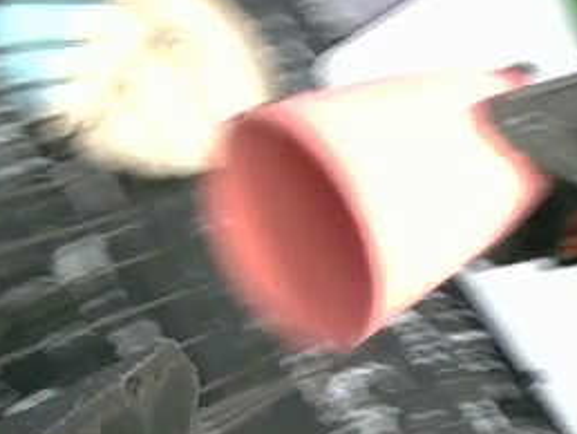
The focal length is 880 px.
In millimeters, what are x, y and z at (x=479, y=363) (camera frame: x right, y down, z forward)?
(158, 122, 706)

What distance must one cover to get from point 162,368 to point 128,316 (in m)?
0.427

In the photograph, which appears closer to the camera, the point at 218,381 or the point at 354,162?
the point at 354,162

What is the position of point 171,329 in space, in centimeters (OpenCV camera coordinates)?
(-7.1, 7.1, 56.6)

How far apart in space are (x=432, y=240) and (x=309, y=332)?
55mm

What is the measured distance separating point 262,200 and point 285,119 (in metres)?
0.033

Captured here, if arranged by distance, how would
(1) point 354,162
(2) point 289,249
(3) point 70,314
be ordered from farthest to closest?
(3) point 70,314 > (2) point 289,249 > (1) point 354,162

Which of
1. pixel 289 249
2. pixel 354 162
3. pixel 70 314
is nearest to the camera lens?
pixel 354 162

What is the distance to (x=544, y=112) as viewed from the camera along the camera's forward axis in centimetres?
28.3

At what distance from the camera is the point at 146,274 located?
58.2 centimetres

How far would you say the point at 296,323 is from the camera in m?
0.281

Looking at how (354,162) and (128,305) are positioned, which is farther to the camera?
(128,305)

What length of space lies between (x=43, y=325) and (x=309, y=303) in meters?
0.287

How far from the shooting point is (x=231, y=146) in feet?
0.868

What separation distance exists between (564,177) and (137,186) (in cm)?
38.7

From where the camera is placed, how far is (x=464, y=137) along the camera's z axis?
26.6 centimetres

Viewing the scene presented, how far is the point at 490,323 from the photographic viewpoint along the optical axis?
738mm

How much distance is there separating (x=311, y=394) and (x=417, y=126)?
0.370m

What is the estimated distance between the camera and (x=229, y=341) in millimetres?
586

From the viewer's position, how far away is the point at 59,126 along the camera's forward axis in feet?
1.993

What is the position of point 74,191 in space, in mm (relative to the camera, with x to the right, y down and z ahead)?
(-132, -15, 588)

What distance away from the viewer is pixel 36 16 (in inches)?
25.58

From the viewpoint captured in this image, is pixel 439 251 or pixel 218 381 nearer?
pixel 439 251
